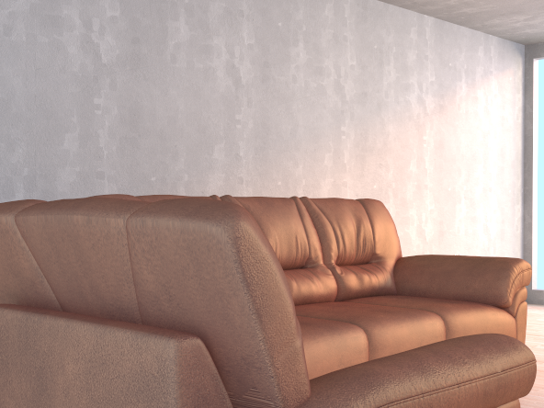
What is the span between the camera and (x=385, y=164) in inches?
246

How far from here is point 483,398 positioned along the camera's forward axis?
5.30ft

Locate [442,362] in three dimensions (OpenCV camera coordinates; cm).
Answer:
(32, 30, 156)

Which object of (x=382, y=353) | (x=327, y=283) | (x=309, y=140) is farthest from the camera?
(x=309, y=140)

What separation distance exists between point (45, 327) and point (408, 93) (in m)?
5.31

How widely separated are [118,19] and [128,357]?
342 centimetres

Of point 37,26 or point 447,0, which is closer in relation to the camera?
point 37,26

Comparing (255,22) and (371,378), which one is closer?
(371,378)

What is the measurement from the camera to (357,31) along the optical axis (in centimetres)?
599

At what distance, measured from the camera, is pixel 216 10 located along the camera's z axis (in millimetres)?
4984

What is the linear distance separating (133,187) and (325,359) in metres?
1.94

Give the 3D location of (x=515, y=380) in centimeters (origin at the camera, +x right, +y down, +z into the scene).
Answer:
(51, 37, 171)

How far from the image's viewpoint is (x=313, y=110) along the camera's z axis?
18.5 ft

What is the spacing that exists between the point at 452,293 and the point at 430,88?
2.90 metres

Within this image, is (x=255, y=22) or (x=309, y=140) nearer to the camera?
(x=255, y=22)

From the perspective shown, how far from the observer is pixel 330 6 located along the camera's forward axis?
577cm

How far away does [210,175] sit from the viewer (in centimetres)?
495

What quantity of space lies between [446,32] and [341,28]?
1.40 metres

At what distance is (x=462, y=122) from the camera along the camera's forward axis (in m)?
7.06

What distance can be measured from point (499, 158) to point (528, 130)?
562 millimetres

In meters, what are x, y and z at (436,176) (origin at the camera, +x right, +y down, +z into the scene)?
(1.36, -0.22, 6.77)

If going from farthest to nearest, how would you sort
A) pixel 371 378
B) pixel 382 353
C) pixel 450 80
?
pixel 450 80
pixel 382 353
pixel 371 378

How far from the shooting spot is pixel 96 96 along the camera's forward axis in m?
4.35
